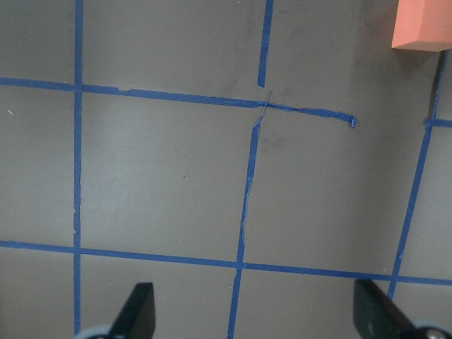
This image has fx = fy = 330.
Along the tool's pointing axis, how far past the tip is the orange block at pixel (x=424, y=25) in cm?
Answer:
23.6cm.
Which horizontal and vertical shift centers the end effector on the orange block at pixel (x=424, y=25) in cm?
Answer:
Move 21.1cm right and 20.0cm up.
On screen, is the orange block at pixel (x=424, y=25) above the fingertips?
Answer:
Yes.
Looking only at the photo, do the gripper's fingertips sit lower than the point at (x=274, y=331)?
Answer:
No.
